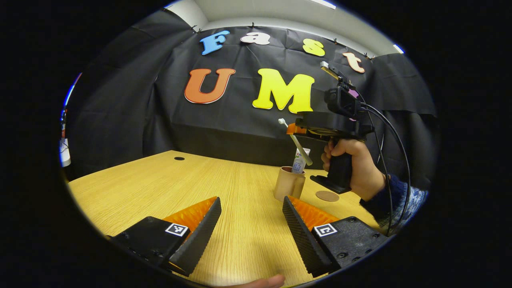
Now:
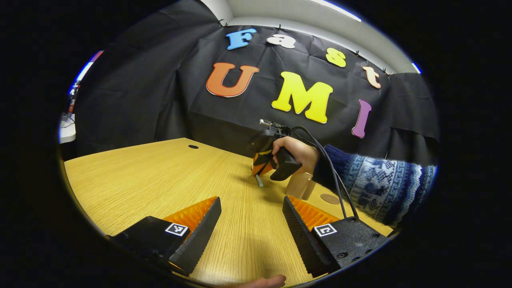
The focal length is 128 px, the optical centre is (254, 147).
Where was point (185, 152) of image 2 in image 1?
[173, 164]
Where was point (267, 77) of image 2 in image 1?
[244, 76]
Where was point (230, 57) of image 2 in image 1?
[206, 62]
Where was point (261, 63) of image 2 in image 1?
[237, 64]
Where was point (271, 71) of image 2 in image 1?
[247, 70]
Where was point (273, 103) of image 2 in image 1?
[254, 102]
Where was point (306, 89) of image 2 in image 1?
[286, 83]
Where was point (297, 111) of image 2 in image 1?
[280, 107]
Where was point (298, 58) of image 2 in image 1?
[274, 53]
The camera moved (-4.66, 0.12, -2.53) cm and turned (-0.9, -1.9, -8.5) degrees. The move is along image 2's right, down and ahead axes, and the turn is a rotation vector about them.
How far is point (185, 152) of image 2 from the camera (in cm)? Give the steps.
Same point in image 1: (173, 164)
Lens distortion: too large to triangulate
Depth by eye ≈ 45.9 cm
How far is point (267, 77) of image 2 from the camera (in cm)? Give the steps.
Same point in image 1: (244, 76)
Lens distortion: too large to triangulate
Depth by eye ≈ 66.7 cm
